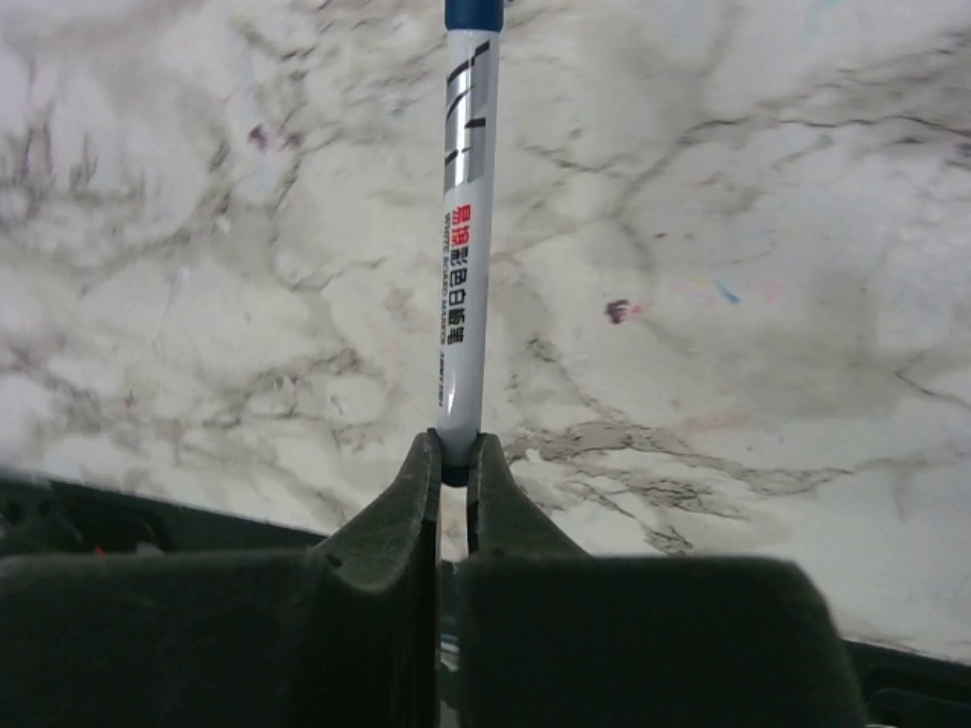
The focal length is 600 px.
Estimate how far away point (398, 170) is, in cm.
21.5
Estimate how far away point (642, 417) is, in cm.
22.5
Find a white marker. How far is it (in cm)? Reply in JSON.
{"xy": [471, 188], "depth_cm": 11.9}
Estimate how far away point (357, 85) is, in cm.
20.5
